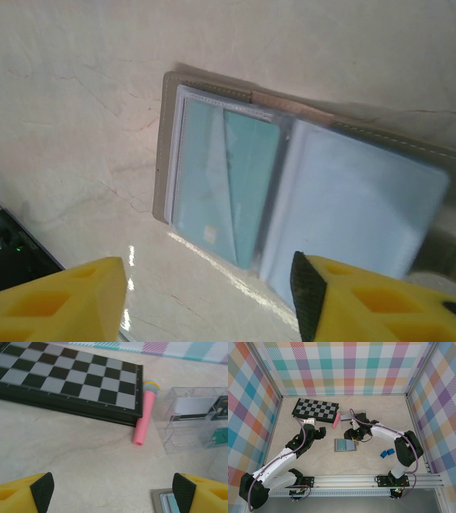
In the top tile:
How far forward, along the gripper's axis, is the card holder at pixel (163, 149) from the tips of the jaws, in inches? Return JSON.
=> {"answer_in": 4.8}
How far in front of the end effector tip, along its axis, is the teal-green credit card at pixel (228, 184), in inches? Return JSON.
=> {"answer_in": 3.0}
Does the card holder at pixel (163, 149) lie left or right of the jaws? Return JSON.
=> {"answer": "left"}
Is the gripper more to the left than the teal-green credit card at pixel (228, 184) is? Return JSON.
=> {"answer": true}
